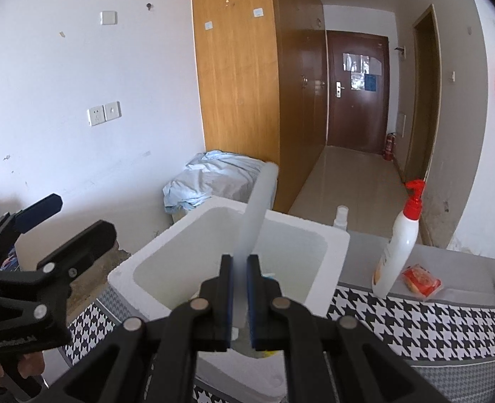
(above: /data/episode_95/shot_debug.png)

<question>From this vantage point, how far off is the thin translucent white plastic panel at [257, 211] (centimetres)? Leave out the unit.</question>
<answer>13.5</answer>
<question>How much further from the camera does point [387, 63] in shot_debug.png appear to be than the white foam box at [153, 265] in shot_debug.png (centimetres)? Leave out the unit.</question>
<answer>217.9</answer>
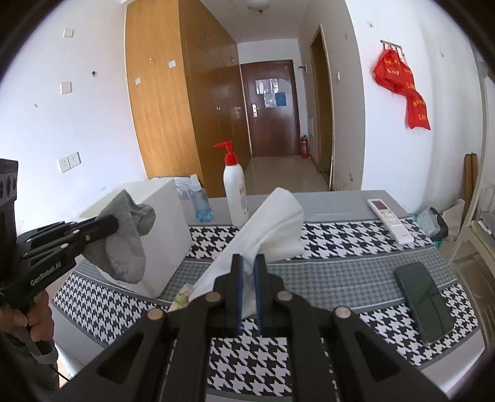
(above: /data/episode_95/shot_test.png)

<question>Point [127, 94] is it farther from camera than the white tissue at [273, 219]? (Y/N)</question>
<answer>Y.</answer>
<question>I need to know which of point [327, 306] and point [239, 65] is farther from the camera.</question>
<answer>point [239, 65]</answer>
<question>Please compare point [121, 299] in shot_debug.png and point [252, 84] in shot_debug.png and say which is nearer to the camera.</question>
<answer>point [121, 299] in shot_debug.png</answer>
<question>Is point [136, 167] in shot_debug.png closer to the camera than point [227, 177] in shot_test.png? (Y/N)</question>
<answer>N.</answer>
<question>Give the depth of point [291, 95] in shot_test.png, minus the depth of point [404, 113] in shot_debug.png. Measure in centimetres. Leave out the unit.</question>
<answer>82.9</answer>
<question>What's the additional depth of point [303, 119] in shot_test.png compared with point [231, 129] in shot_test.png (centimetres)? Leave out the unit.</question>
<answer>92.3</answer>
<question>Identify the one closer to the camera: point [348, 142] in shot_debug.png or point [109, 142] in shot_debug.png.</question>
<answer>point [109, 142] in shot_debug.png</answer>
